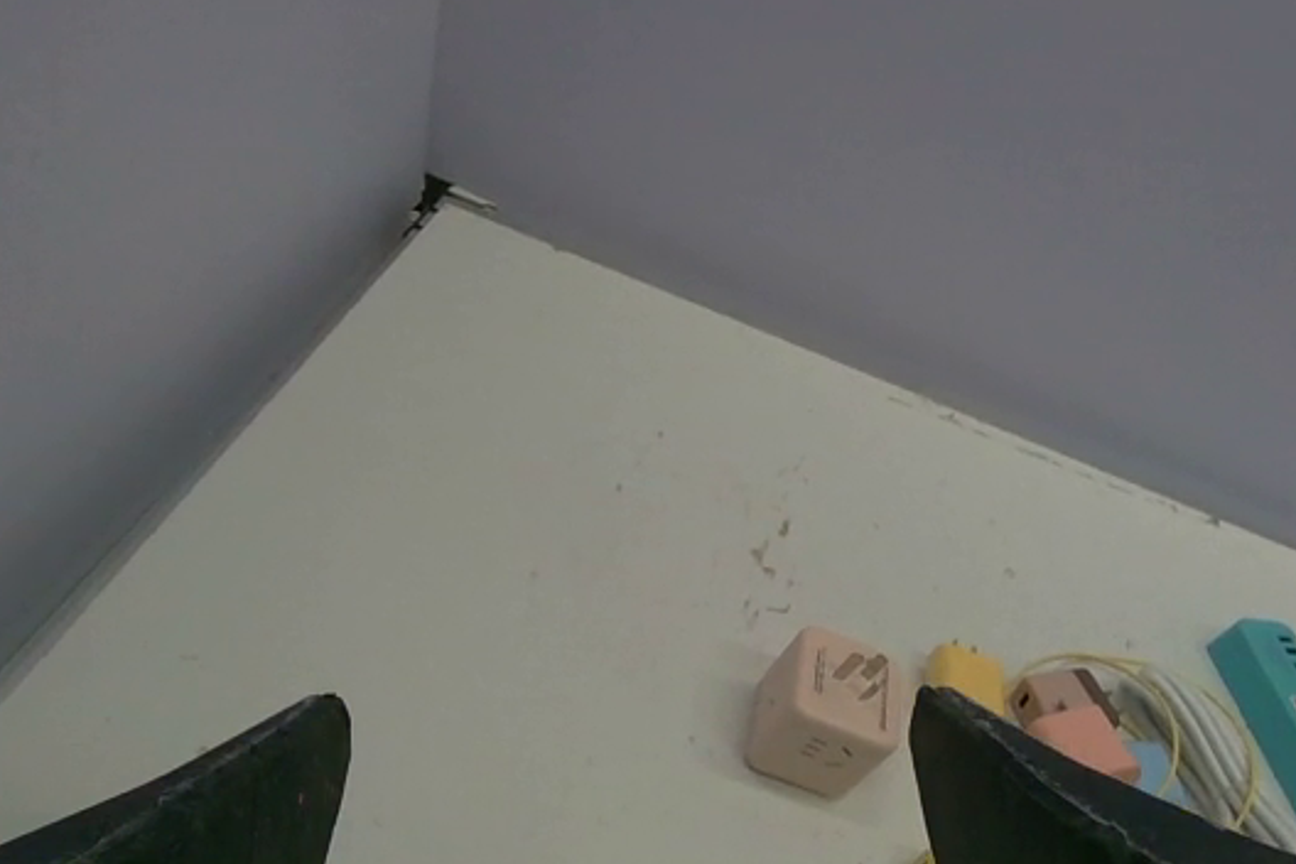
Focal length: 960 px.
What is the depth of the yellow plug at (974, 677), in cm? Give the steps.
Real size ≈ 4.3 cm
Edge pixels: (932, 658), (1003, 690)
Size in pixels = sqrt((1003 - 932)^2 + (690 - 658)^2) = 78 px
Distance from the camera = focal length * real size / size in pixels = 960 * 4.3 / 78 = 52.9 cm
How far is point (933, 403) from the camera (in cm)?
74.3
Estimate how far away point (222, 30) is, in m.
0.43
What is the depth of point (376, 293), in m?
0.63
